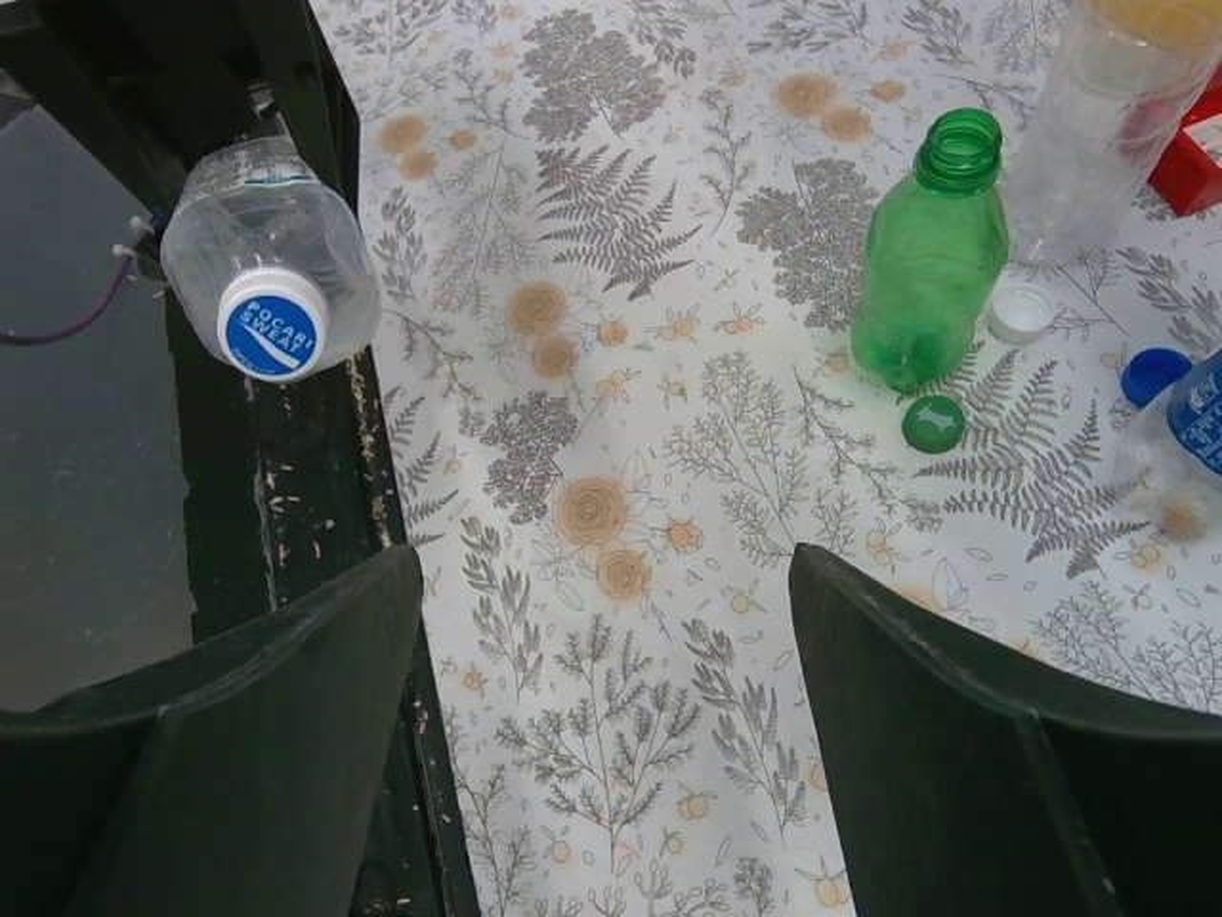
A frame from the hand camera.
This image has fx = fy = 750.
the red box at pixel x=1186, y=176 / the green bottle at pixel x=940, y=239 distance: 8 in
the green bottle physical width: 2 in
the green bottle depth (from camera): 12 in
